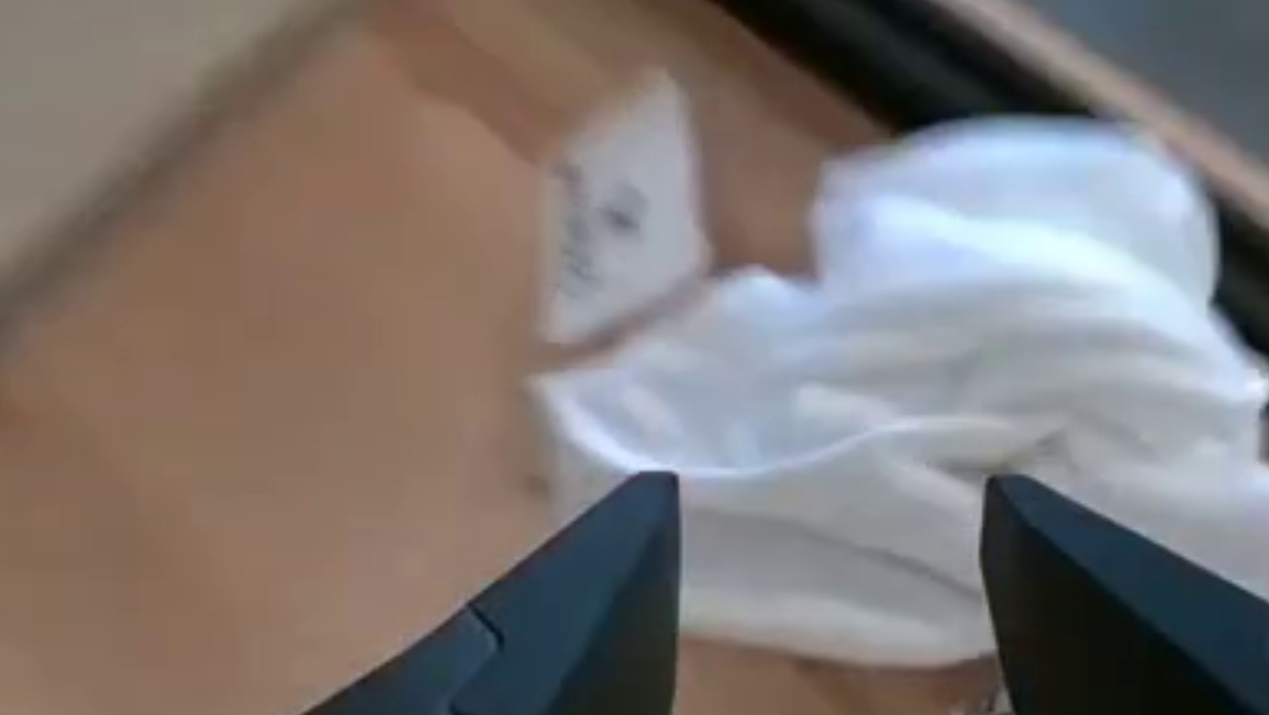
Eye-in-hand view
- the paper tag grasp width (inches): 1.2
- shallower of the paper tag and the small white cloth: small white cloth
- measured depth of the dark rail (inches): 8.3
